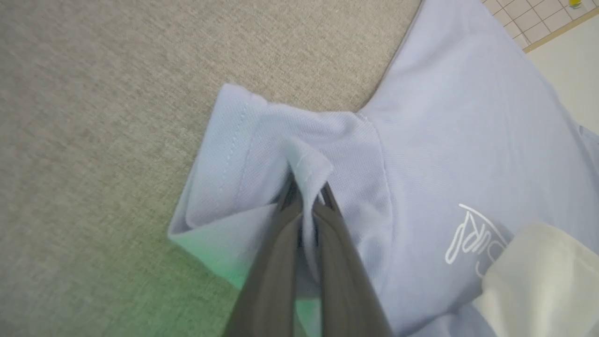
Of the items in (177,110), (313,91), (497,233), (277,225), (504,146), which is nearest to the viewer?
(277,225)

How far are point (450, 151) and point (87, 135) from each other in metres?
0.191

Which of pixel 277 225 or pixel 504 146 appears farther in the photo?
pixel 504 146

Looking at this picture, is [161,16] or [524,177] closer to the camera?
[161,16]

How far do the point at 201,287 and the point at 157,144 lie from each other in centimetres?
5.9

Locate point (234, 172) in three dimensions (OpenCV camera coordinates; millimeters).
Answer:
(-27, 5, 96)

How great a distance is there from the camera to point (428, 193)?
0.437ft

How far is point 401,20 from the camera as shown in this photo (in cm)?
16.3

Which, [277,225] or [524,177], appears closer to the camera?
[277,225]

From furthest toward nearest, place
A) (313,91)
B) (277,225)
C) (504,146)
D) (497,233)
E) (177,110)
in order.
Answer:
(504,146) → (497,233) → (313,91) → (177,110) → (277,225)

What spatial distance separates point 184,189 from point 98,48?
0.066 meters

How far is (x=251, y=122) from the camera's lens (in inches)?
3.95

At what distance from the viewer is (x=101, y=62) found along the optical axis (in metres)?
0.087

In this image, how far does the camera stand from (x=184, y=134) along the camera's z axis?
94mm

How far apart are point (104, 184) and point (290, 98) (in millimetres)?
85

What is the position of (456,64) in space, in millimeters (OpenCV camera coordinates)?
(121, -73, 171)

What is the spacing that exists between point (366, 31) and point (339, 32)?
2.2cm

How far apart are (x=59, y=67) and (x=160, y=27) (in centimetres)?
4.1

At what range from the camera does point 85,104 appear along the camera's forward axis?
0.273 ft

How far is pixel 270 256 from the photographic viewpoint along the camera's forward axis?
0.064 metres

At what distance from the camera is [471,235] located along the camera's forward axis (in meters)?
0.142

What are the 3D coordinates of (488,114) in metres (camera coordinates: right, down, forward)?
(0.152, -0.036, 0.177)

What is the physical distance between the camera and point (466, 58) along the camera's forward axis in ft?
0.588
